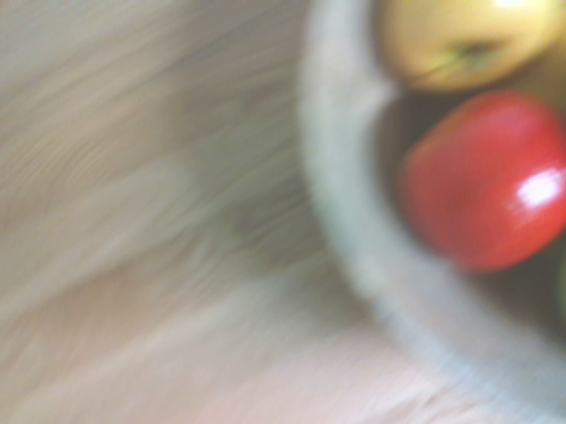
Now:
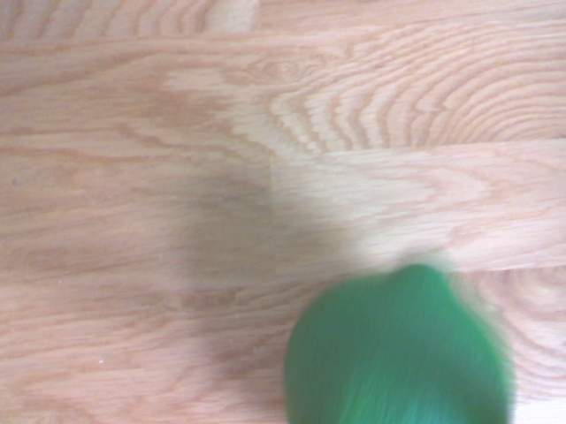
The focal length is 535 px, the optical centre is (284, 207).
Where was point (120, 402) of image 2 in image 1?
out of view
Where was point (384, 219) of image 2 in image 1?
[78, 254]
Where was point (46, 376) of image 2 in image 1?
out of view
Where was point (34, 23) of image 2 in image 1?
out of view
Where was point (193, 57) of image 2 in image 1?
out of view
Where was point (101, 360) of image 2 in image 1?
out of view
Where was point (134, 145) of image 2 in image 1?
out of view
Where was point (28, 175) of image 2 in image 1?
out of view
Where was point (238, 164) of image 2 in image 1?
out of view
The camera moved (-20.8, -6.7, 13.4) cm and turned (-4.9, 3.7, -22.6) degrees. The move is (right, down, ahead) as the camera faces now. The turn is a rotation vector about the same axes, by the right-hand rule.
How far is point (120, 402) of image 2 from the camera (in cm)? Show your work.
In image 1: out of view, so can't triangulate
Depth ≈ 22.5 cm
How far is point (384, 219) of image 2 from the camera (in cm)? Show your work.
In image 1: (78, 254)
Lens distortion: small
Corrected for the turn = (78, 254) rotated by (4.9, -3.7, 22.6) degrees = (44, 118)
Shift in x = 44 − 384 = -340 px
Pixels from centre = 44 − 284 = -240 px
Depth = (focal length × move right − pixels from centre × move ahead) ÷ shift = (535 × (-20.8) − (-240) × 13.4) ÷ (-340) = (-11128 − (-3216)) ÷ (-340) = -7912 ÷ (-340) = 23.3 cm
